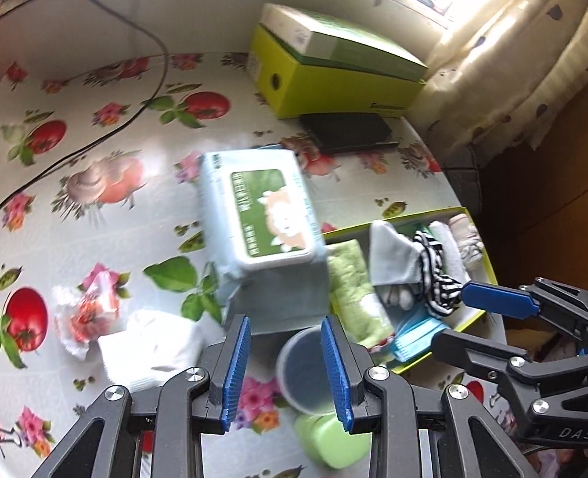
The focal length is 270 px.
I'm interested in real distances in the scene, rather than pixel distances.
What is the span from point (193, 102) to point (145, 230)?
8.20 inches

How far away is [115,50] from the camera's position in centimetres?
29.1

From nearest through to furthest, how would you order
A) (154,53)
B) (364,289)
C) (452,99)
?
(364,289) < (154,53) < (452,99)

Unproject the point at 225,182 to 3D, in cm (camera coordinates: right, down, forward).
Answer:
(-5.7, -4.7, 21.7)

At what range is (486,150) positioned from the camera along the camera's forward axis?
73.4 centimetres

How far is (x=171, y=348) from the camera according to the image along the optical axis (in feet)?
0.589

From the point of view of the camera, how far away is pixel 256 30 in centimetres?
32.6

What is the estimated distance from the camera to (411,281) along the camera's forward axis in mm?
248

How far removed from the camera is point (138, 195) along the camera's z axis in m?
0.253

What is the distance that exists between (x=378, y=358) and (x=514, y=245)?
91.9 cm

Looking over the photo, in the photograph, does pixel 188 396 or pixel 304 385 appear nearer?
pixel 188 396

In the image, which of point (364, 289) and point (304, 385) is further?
point (364, 289)

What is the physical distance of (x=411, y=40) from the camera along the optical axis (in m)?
0.421

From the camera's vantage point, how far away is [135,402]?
62 millimetres

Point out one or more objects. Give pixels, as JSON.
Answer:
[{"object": "sunlit curtain", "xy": [518, 56]}]

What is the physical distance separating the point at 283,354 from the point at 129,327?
5.27 inches

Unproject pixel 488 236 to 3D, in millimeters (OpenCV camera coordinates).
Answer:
(746, -22, 838)

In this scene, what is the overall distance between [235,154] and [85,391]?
266 mm
